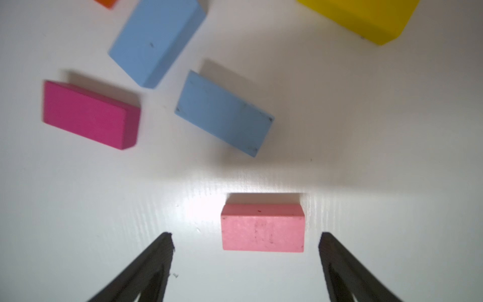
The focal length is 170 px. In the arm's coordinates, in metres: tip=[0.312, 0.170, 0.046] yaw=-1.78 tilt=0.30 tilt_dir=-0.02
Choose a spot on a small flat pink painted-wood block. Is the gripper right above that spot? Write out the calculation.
Small flat pink painted-wood block: at (263, 227)
Where the gripper would land: (246, 219)
Offset right in the picture ≈ 0.012 m
Offset up in the picture ≈ -0.005 m
Picture right, in the arm's axes = (cos(yaw), sin(yaw)) = (cos(-1.78), sin(-1.78)) = (-0.208, -0.978)
Picture up, in the arm's axes = (-sin(yaw), cos(yaw)) = (0.978, -0.208)
Move = offset right * picture right + offset up * picture up = 0.012 * (-0.208, -0.978) + (-0.005) * (0.978, -0.208) = (-0.007, -0.011) m
Target = tip + move = (0.312, 0.170) + (-0.007, -0.011) = (0.305, 0.159) m
Distance to move = sqrt((-0.007)^2 + (-0.011)^2) = 0.013 m
Lined up (within 0.02 m)? 0.013 < 0.02, so yes
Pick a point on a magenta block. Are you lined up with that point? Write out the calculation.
Magenta block: at (89, 114)
Where the gripper would land: (246, 219)
Offset right in the picture ≈ -0.107 m
Offset up in the picture ≈ 0.068 m
Picture right, in the arm's axes = (cos(yaw), sin(yaw)) = (cos(-1.78), sin(-1.78)) = (-0.208, -0.978)
Picture up, in the arm's axes = (-sin(yaw), cos(yaw)) = (0.978, -0.208)
Move = offset right * picture right + offset up * picture up = -0.107 * (-0.208, -0.978) + 0.068 * (0.978, -0.208) = (0.089, 0.091) m
Target = tip + move = (0.312, 0.170) + (0.089, 0.091) = (0.401, 0.261) m
Distance to move = sqrt(0.089^2 + 0.091^2) = 0.127 m
Lined up (within 0.02 m)? 0.127 >= 0.02, so no
